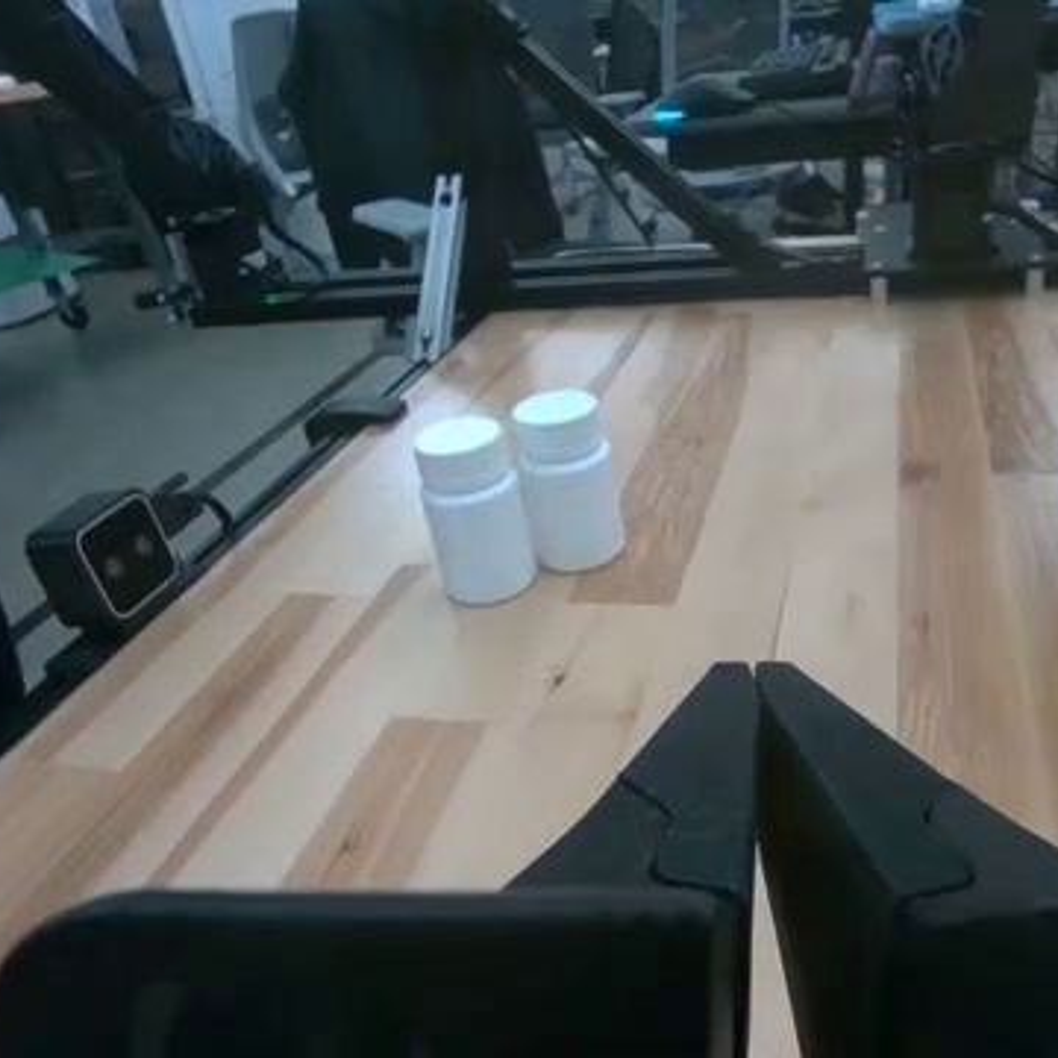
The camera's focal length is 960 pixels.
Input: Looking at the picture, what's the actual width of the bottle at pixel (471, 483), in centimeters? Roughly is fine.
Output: Something like 4 cm.
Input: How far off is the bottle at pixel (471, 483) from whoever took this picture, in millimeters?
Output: Approximately 373 mm.
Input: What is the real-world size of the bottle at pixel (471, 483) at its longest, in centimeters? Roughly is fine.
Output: 8 cm.
